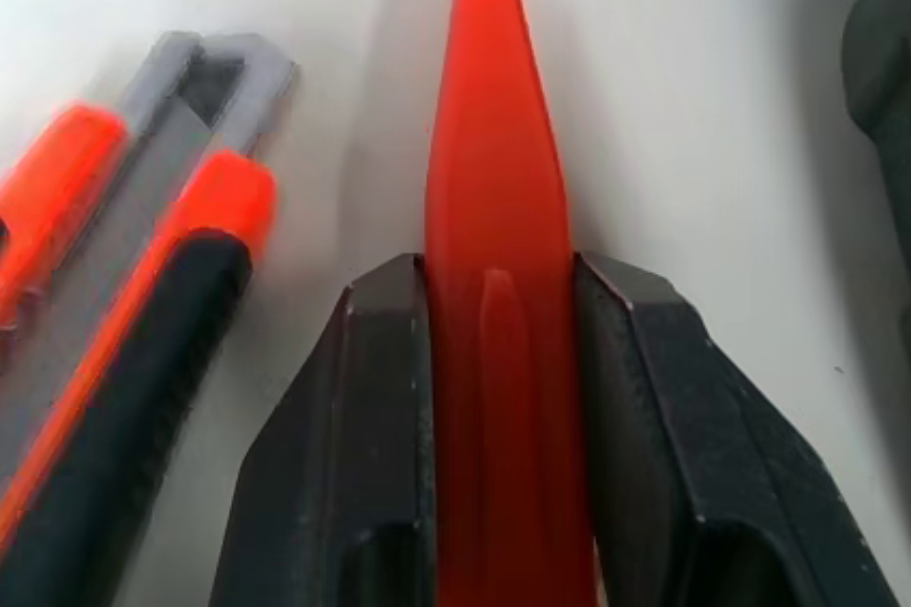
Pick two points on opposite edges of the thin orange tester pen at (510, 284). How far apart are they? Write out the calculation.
True span ~ 1.5 cm
Endpoints: (428, 286), (571, 283)
Span in pixels = sqrt((571 - 428)**2 + (286 - 283)**2) = 143 px
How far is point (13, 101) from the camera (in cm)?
10.9
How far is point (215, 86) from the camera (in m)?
0.113
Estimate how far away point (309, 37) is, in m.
0.116
